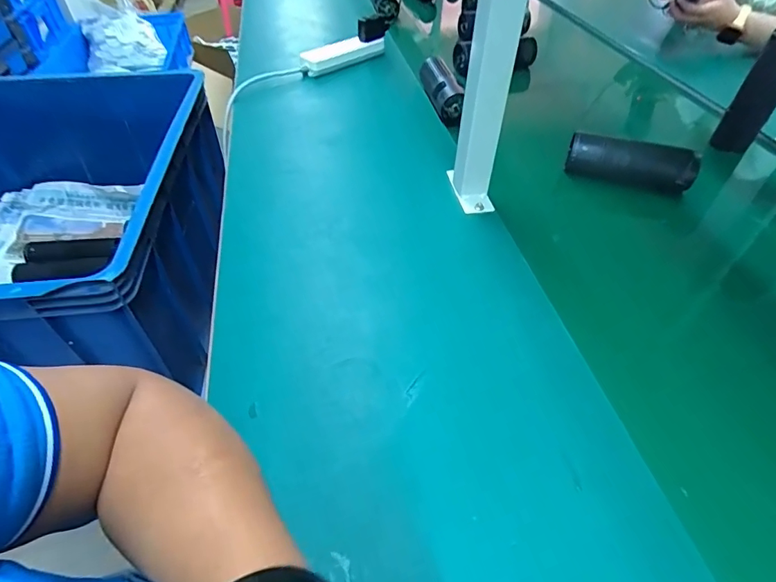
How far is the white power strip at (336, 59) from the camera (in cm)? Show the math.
Opposite edges: (301, 67), (384, 41)
Actual span: about 17.7 cm
Span in the image = sqrt((384 - 301)^2 + (67 - 41)^2) = 87 px
Focal length: about 440 px
Distance from the camera = focal length * actual span / span in the image = 440 * 17.7 / 87 = 89.5 cm
